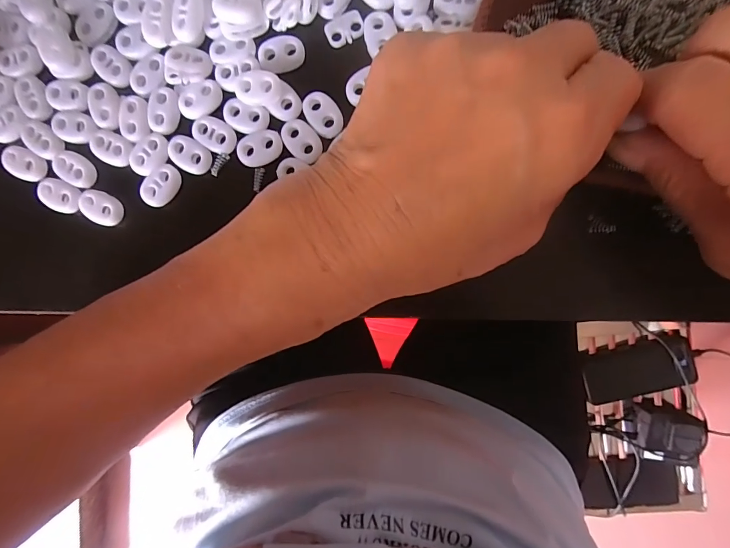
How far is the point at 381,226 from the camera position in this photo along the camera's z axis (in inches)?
4.85

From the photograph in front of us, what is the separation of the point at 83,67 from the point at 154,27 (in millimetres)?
45

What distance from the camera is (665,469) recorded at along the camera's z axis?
0.575m

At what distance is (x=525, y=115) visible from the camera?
108 millimetres

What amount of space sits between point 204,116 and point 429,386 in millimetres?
257

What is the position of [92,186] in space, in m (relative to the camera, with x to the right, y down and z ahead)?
(-0.142, -0.046, 0.201)

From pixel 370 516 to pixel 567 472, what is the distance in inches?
7.73

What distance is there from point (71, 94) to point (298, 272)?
0.171m

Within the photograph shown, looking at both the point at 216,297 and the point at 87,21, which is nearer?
the point at 216,297

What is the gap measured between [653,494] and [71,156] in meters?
0.799

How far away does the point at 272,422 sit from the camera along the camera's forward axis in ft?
0.966

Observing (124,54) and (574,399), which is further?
(574,399)

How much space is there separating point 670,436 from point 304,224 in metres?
0.668

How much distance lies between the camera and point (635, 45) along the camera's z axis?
170 mm

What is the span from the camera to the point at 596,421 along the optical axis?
1.985 feet

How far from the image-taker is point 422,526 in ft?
0.762

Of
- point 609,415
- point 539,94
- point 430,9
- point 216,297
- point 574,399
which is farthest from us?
point 609,415

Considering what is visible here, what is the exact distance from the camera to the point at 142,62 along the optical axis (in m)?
0.190

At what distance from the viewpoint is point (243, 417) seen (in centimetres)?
31.9

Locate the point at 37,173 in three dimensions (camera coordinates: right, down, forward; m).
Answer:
(-0.170, -0.052, 0.200)

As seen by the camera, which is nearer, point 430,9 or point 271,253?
point 271,253

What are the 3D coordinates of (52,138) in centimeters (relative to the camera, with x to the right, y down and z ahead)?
(-15.9, -6.9, 19.7)

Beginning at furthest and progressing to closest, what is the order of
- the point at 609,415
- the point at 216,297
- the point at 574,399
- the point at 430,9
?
1. the point at 609,415
2. the point at 574,399
3. the point at 430,9
4. the point at 216,297
